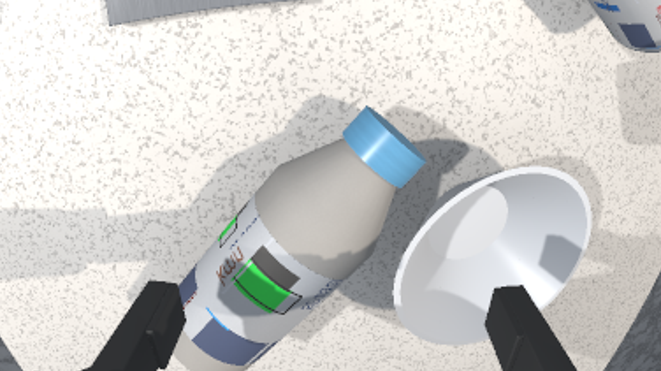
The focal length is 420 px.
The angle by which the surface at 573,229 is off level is 55°.
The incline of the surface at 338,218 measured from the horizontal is 28°.
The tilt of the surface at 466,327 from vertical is 35°.
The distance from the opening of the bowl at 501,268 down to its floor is 3.6 centimetres.
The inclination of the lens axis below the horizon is 60°.
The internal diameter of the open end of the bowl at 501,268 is 9.5 centimetres.
